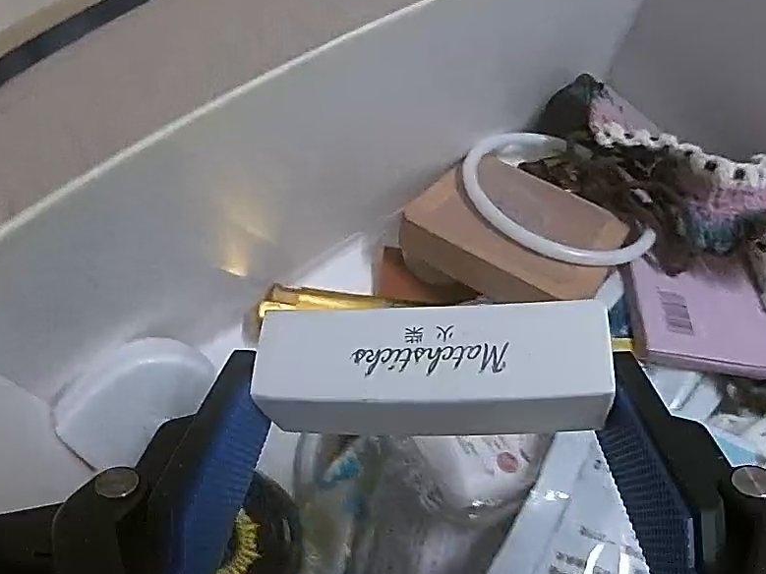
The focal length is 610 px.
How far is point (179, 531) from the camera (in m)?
0.069
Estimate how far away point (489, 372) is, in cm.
10.1
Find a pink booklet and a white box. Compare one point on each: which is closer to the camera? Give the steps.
Pink booklet: at (705, 317), depth: about 21.3 cm
White box: at (498, 366), depth: about 10.1 cm
Compare the depths: 10.1 < 21.3
Closer to the camera: white box
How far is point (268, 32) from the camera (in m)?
0.333
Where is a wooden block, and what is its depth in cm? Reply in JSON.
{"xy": [442, 233], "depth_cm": 21.3}
